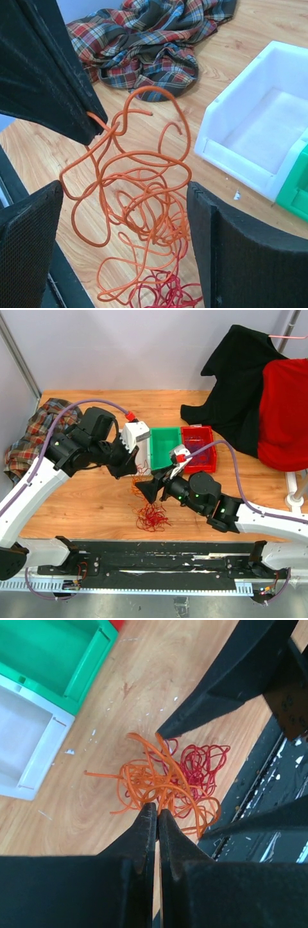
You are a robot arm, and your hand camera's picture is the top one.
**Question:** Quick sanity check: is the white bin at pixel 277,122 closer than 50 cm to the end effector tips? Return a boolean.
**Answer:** true

